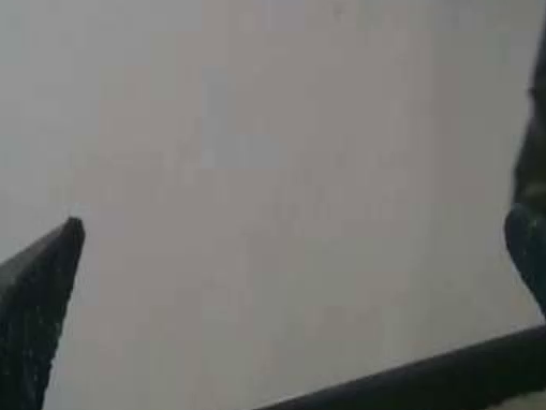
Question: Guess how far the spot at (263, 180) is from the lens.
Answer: 481mm or so.

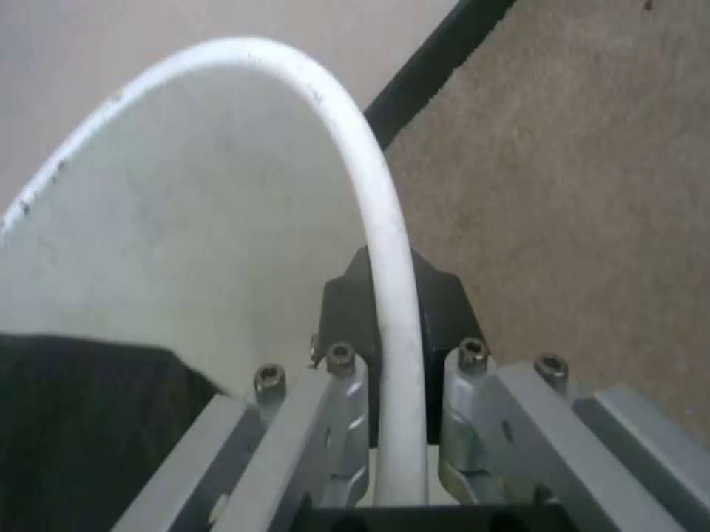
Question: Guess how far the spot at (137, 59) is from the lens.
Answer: 304mm or so.

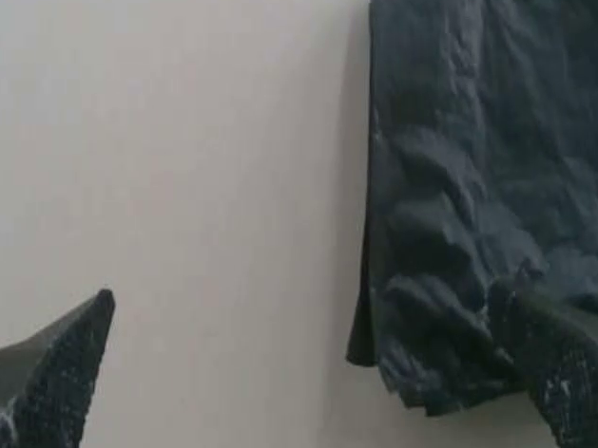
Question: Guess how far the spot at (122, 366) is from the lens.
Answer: 449mm or so.

